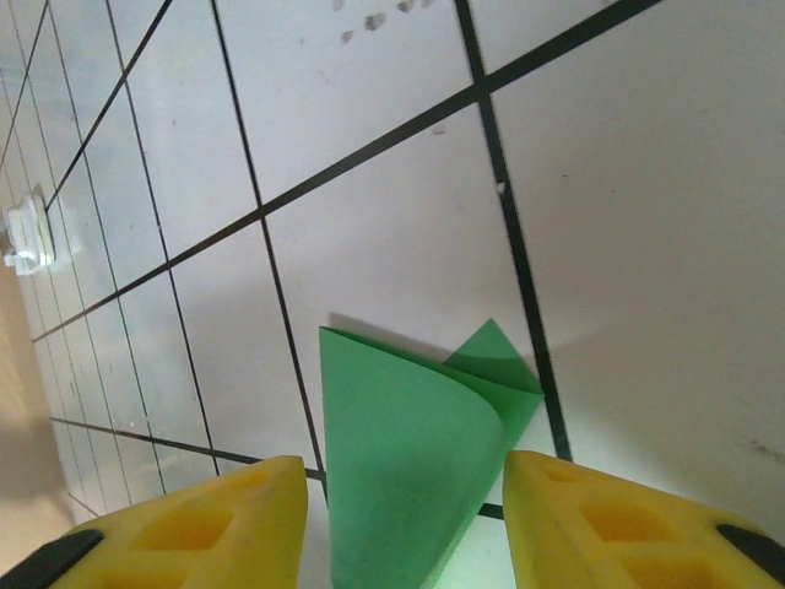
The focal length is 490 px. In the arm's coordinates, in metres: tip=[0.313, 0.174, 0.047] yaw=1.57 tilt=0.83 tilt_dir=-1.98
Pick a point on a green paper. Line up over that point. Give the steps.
Green paper: pixel (421, 432)
Spot straight below the gripper: (498, 426)
Error right in the picture ≈ -0.024 m
Error up in the picture ≈ -0.009 m
Picture right, in the arm's axes = (cos(yaw), sin(yaw)) = (cos(1.57), sin(1.57)) = (0.001, 1.000)
Picture up, in the arm's axes = (-sin(yaw), cos(yaw)) = (-1.000, 0.001)
Move = error right × picture right + error up × picture up = -0.024 × (0.001, 1.000) + (-0.009) × (-1.000, 0.001) = (0.009, -0.024) m
Target = tip + move = (0.313, 0.174) + (0.009, -0.024) = (0.322, 0.150) m
Length of the move = √(0.009² + (-0.024)²) = 0.026 m
Lined up before moving (within 0.02 m)? 0.026 ≥ 0.02, so no
